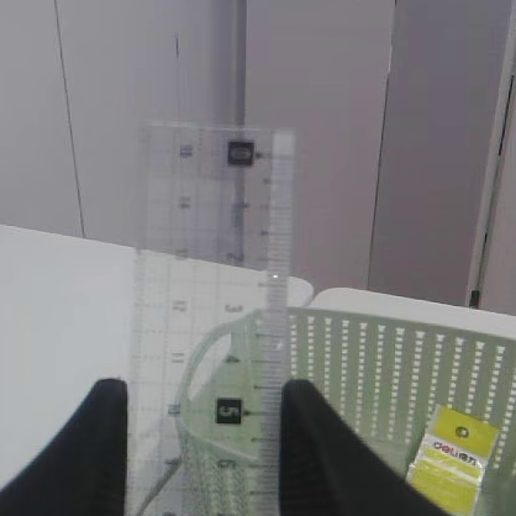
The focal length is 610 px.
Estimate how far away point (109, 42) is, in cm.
117.2
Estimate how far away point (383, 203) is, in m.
1.753
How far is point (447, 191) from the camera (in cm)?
161.4
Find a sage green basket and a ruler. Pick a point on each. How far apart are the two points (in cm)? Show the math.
Sage green basket: at (384, 370), depth ≈ 39.6 cm
Ruler: at (209, 331), depth ≈ 11.6 cm
Gap across the image ≈ 13.4 cm
Depth gap = 39.6 - 11.6 = 28.0 cm
Distance = √(gap across the image² + depth gap²) = √(13.4² + 28.0²) = 31.0 cm
